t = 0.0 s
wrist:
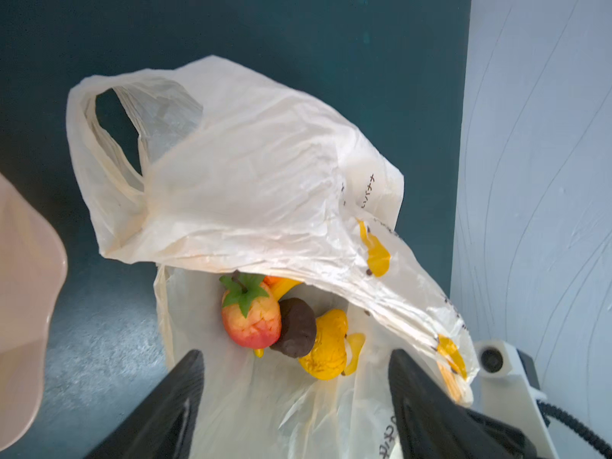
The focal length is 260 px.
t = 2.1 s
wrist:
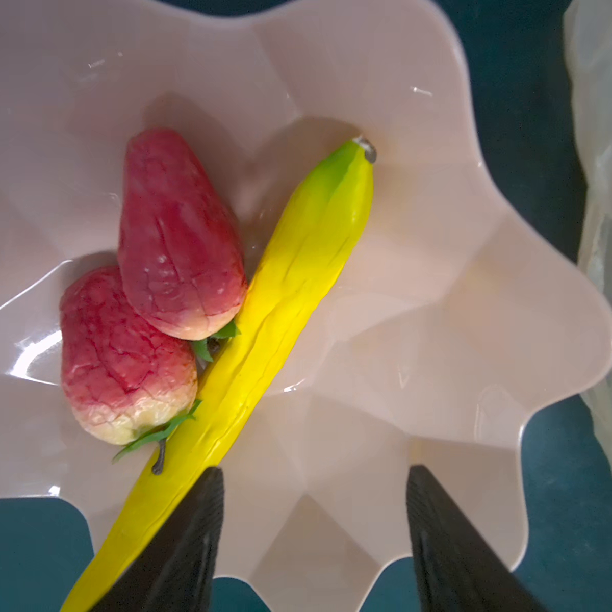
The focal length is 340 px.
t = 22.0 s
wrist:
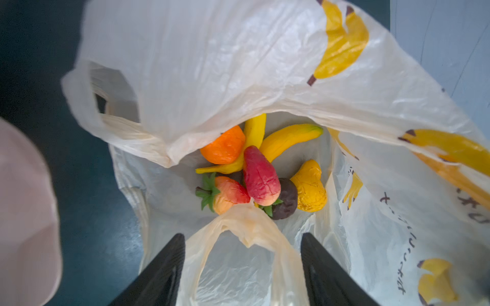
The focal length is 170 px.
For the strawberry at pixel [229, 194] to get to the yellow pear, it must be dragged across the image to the right.
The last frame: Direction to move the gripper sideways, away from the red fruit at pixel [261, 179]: left.
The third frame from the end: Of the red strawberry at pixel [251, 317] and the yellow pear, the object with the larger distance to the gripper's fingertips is the yellow pear.
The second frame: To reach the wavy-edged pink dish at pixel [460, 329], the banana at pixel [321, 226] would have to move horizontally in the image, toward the right.
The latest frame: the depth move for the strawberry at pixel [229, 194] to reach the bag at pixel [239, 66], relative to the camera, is closer
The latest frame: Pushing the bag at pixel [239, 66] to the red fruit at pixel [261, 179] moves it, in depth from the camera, farther
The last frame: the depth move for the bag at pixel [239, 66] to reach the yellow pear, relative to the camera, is farther
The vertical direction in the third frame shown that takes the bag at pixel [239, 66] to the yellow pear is down.
